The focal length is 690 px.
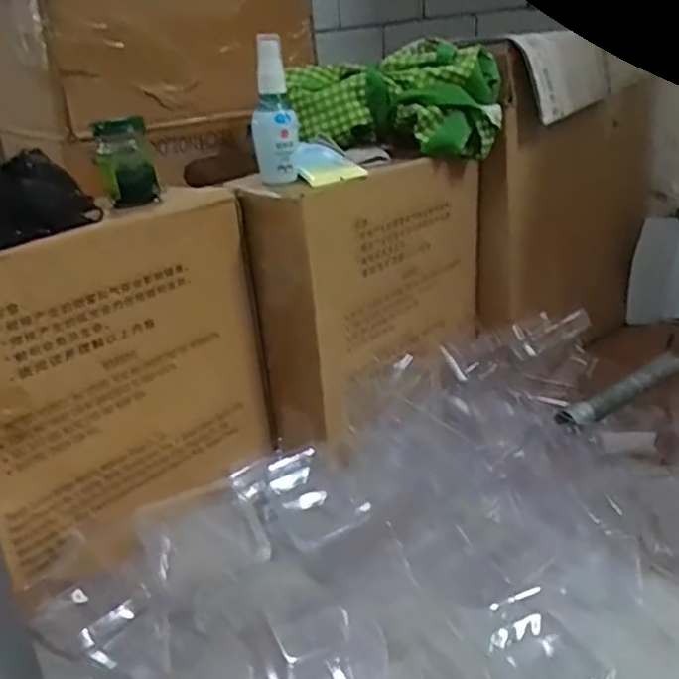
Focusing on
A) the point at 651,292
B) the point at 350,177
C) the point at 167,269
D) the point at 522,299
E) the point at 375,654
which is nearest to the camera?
the point at 375,654

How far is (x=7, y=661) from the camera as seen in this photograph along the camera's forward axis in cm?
43.9

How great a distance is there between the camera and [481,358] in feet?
2.394

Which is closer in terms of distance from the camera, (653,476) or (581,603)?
(581,603)

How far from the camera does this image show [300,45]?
0.853 m

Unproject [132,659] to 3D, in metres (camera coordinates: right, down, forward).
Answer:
(-0.148, 0.229, 0.497)

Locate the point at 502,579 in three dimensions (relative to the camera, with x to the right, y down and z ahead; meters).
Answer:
(0.120, 0.177, 0.512)

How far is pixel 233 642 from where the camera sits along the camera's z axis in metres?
0.465

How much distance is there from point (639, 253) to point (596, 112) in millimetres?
211

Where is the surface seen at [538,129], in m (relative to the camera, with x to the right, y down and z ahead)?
(0.219, -0.231, 0.765)

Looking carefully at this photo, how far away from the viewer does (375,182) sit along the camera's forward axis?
63.5cm

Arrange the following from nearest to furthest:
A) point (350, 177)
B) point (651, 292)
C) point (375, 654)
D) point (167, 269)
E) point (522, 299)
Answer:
point (375, 654), point (167, 269), point (350, 177), point (522, 299), point (651, 292)

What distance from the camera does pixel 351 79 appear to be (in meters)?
0.697

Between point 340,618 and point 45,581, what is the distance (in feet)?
0.713

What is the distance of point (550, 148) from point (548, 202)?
0.200ft

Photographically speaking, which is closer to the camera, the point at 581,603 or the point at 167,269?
the point at 581,603

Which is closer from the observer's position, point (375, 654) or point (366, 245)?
point (375, 654)

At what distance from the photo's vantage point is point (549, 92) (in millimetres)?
723

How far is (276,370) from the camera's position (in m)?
0.651

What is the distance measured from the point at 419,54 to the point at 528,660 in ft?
1.875

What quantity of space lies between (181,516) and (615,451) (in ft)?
1.202

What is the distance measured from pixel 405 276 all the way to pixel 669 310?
0.482 metres

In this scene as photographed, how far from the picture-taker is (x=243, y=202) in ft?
1.983
